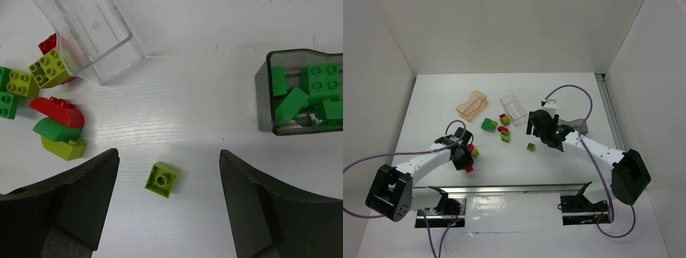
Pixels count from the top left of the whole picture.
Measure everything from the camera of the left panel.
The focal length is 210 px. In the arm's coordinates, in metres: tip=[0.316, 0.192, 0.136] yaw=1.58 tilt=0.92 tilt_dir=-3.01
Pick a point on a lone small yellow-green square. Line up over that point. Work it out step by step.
Lone small yellow-green square: pixel (160, 179)
Where the gripper would land: (187, 146)
Offset right in the image: about -0.031 m
Offset up in the image: about -0.041 m
Image right, in the arm's axes = (cos(yaw), sin(yaw)) = (cos(1.58), sin(1.58)) = (-0.009, 1.000)
Image up, in the arm's axes = (-sin(yaw), cos(yaw)) = (-1.000, -0.009)
Move = offset right * image right + offset up * image up = -0.031 * (-0.009, 1.000) + (-0.041) * (-1.000, -0.009) = (0.041, -0.031) m
Target = tip + move = (0.316, 0.192) + (0.041, -0.031) = (0.357, 0.161) m
Length of the move = sqrt(0.041^2 + (-0.031)^2) = 0.051 m
Lined up before moving (within 0.02 m)? 0.051 >= 0.02, so no
